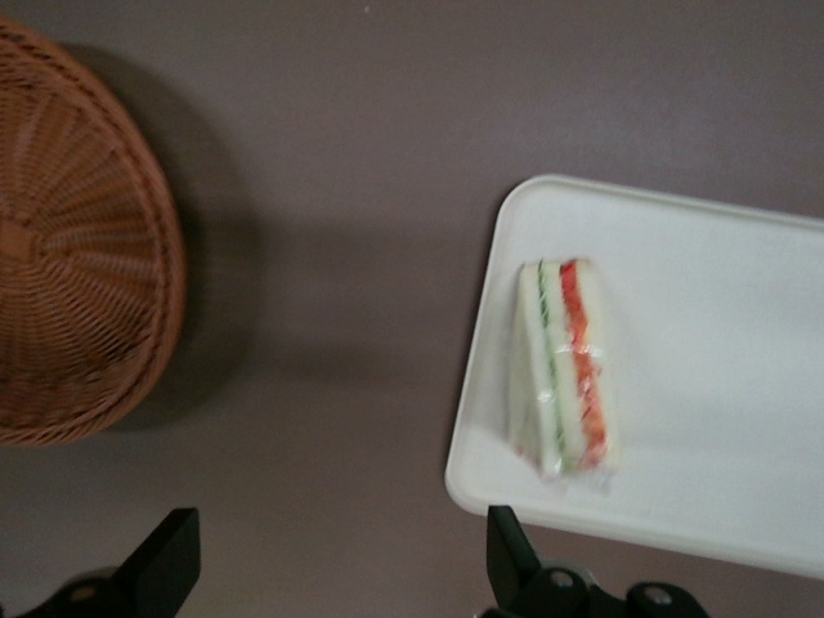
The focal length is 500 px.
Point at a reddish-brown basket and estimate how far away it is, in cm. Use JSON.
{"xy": [77, 258], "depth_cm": 36.9}
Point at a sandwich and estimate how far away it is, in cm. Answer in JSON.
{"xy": [568, 367], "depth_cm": 31.0}
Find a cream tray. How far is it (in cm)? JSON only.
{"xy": [721, 385], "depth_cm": 36.9}
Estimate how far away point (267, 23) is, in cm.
33.2
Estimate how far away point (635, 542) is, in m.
0.409
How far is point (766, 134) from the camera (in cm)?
32.5
